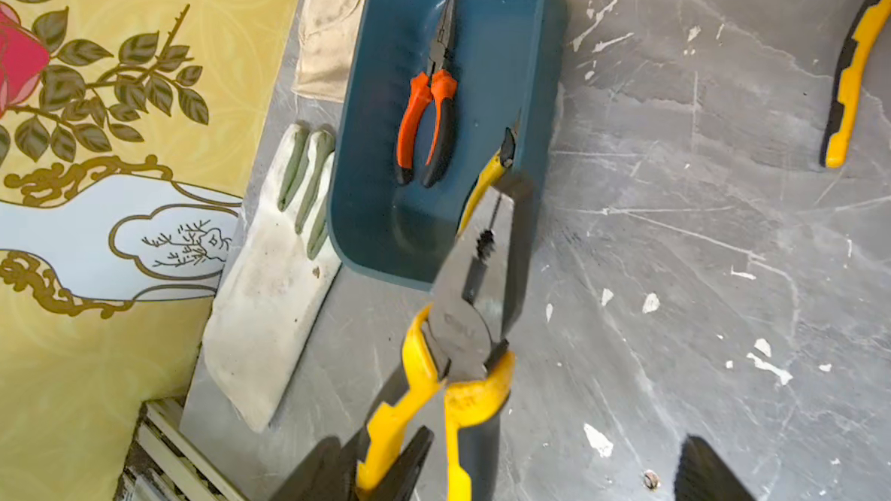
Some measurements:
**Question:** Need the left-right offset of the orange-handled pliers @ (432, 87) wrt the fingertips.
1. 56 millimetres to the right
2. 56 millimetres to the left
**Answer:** 2

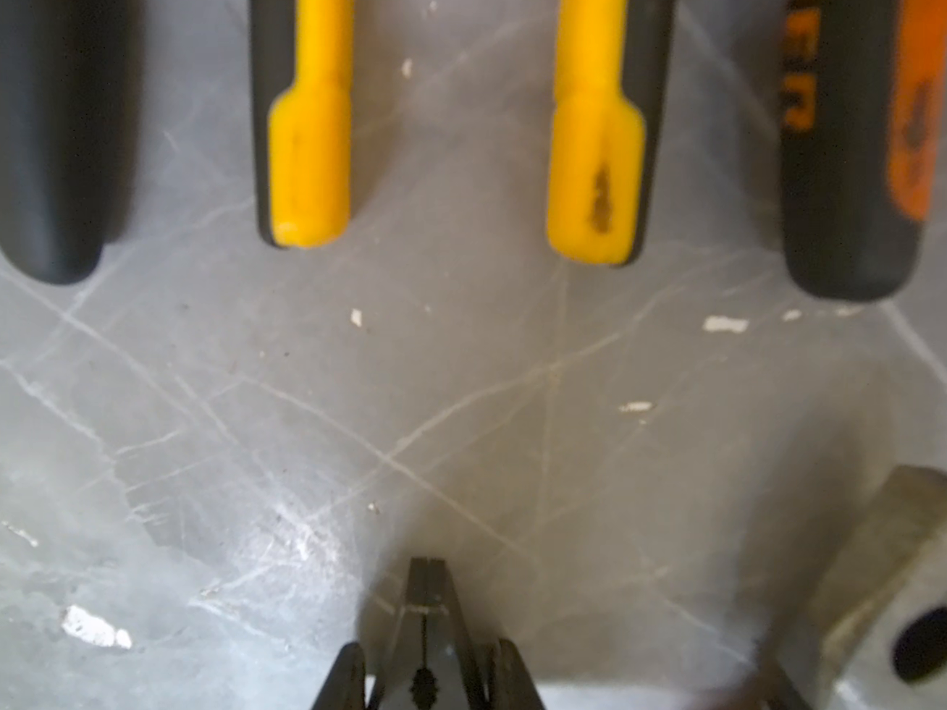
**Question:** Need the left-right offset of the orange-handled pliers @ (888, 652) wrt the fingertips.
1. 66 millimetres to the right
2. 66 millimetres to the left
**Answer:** 1

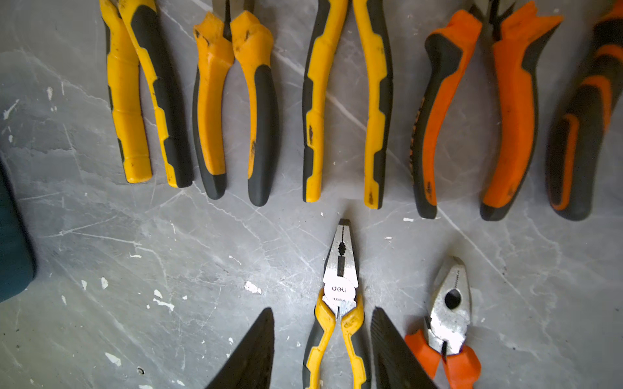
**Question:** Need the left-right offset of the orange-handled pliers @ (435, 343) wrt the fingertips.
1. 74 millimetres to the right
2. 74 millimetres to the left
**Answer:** 1

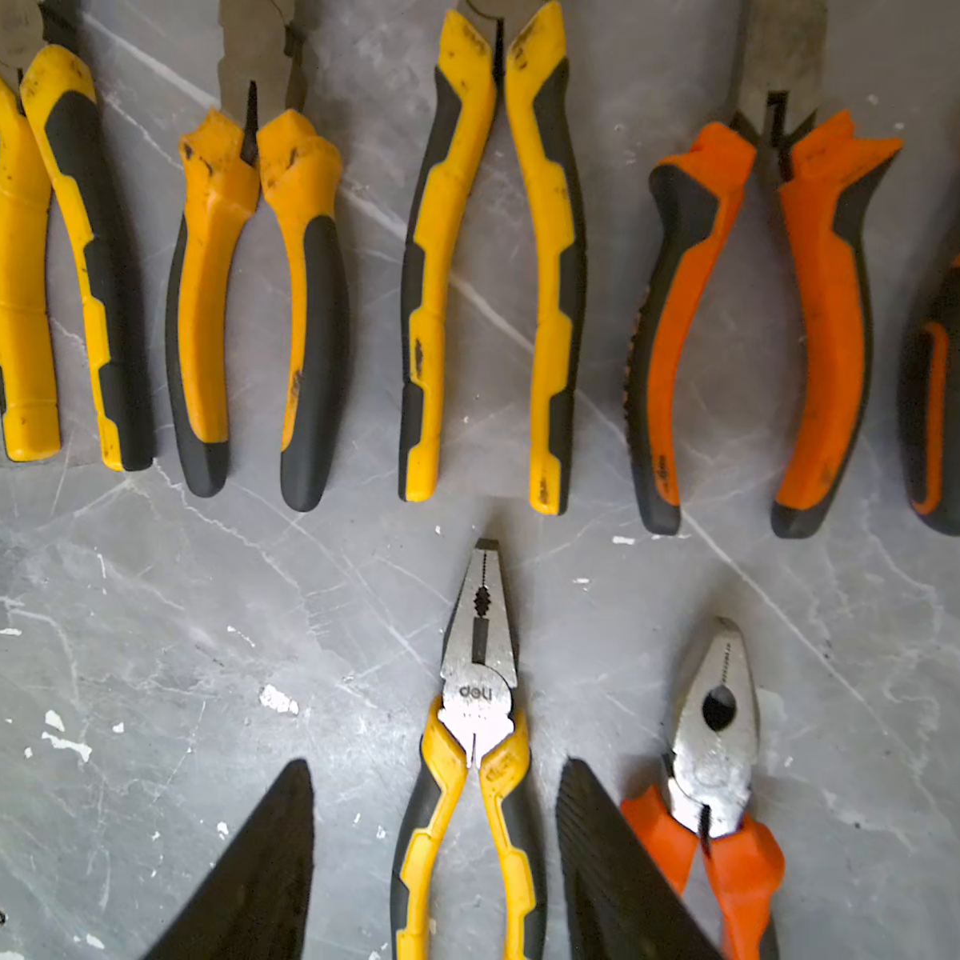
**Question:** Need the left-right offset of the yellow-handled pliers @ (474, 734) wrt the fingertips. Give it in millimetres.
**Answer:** 15 millimetres to the right

